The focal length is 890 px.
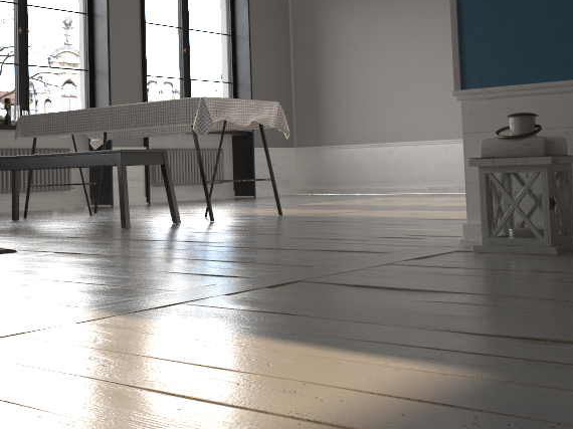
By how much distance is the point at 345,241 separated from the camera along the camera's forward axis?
3788 mm

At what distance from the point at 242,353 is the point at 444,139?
29.3 ft

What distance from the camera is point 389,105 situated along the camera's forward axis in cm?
1056

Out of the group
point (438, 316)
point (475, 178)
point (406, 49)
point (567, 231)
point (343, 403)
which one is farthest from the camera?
point (406, 49)

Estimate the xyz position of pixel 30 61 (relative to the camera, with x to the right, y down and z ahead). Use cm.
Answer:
(-1339, -794, 4518)

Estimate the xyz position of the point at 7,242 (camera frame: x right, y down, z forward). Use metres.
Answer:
(-1.34, 0.14, 4.21)

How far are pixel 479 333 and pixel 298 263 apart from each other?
1302 mm

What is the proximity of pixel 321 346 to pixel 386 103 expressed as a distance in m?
9.21

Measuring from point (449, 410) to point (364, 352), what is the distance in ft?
1.21

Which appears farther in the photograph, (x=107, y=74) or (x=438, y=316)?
(x=107, y=74)

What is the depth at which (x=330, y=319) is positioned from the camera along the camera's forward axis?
6.03 ft

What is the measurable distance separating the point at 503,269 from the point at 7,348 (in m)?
1.53

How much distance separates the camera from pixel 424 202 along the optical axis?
7.72 m

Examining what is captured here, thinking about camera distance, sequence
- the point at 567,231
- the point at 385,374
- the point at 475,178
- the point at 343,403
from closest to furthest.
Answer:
the point at 343,403 < the point at 385,374 < the point at 567,231 < the point at 475,178

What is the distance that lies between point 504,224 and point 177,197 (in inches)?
284

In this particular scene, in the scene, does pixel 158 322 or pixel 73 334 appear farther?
pixel 158 322

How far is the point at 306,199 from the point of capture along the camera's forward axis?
9410 mm

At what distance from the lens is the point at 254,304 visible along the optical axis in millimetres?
2044

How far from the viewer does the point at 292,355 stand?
1496mm

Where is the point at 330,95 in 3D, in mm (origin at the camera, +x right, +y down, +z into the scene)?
(544, -1472, 11045)

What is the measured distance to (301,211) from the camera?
6.64 metres

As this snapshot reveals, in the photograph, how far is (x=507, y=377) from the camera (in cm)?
133

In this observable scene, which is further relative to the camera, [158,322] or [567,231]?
[567,231]
